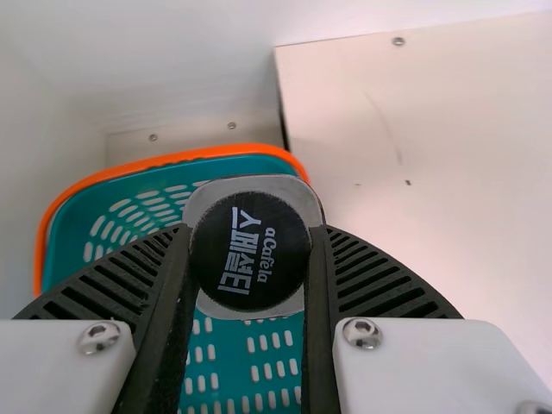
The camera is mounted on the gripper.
<question>Is it more than 20 centimeters from the camera to the basket at (65, 207)?
(a) No
(b) Yes</question>
<answer>b</answer>
<question>Find the distance between the spot at pixel (87, 64) and the camera.
(a) 44.5 centimeters
(b) 29.3 centimeters</question>
<answer>a</answer>
<question>For this image, determine the depth of the spot at pixel (4, 282).
(a) 39.4 centimeters
(b) 56.7 centimeters</question>
<answer>a</answer>
<question>What is the distance between the camera and the spot at pixel (536, 192)?
(a) 54.4 centimeters
(b) 110.3 centimeters
(c) 38.2 centimeters
(d) 77.5 centimeters</question>
<answer>c</answer>
<question>What's the distance to the spot at pixel (213, 381) from the camera position?
(a) 45.9 centimeters
(b) 143.9 centimeters
(c) 67.2 centimeters
(d) 98.3 centimeters</question>
<answer>a</answer>
<question>Depth of the spot at pixel (189, 395) from the viewer?
(a) 79.1 centimeters
(b) 45.5 centimeters
(c) 239.1 centimeters
(d) 137.5 centimeters</question>
<answer>b</answer>
